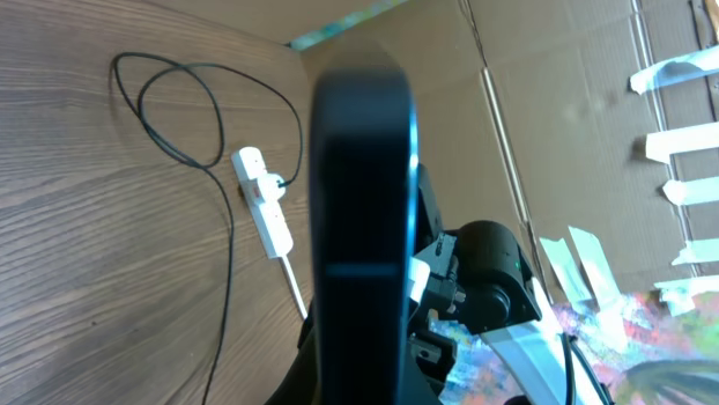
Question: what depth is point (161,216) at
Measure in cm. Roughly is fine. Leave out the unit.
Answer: 51

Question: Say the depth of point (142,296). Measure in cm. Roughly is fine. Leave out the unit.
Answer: 46

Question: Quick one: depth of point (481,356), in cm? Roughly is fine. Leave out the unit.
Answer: 101

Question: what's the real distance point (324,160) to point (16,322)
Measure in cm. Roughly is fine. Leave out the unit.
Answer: 45

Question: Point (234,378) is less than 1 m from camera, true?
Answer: Yep.

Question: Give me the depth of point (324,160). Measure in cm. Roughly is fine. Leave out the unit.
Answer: 5

